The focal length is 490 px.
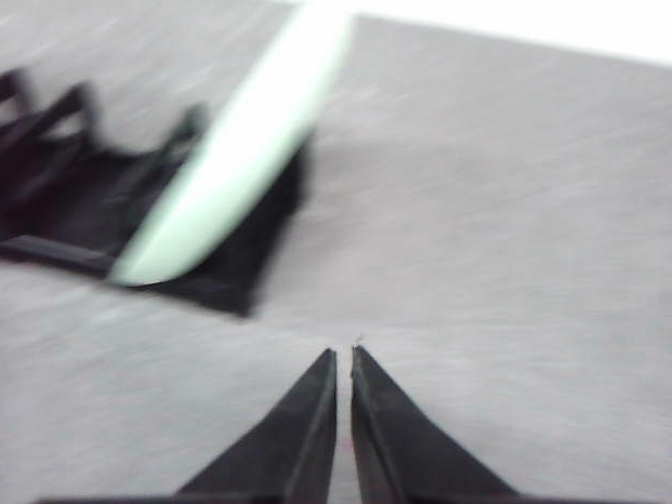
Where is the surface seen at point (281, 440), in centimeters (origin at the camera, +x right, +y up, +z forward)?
(-0.9, -3.1, 8.1)

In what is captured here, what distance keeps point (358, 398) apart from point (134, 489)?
19.7 centimetres

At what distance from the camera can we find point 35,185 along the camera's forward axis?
1.111 feet

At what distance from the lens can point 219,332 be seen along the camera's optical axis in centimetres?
30.6

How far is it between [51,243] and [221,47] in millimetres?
320

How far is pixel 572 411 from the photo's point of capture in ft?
0.923

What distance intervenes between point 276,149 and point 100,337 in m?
0.173

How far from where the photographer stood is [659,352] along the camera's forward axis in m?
0.311

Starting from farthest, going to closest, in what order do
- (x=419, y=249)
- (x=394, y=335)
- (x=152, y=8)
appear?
(x=152, y=8)
(x=419, y=249)
(x=394, y=335)

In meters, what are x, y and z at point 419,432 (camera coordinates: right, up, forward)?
(0.014, -0.031, 0.083)

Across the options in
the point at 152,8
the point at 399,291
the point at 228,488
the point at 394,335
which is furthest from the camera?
the point at 152,8

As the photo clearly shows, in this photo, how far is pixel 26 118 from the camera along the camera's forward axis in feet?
1.027

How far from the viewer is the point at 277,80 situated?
0.196m

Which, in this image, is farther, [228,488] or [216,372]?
[216,372]

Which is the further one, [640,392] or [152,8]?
[152,8]

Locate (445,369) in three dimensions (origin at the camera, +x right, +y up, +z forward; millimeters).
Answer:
(66, -71, 296)

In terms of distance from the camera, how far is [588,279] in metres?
0.348

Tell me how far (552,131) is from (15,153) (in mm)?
443

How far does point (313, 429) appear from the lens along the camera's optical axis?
84 mm

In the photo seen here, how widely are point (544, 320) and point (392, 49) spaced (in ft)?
1.237

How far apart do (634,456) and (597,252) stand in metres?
0.155

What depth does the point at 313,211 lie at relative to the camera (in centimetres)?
38.2
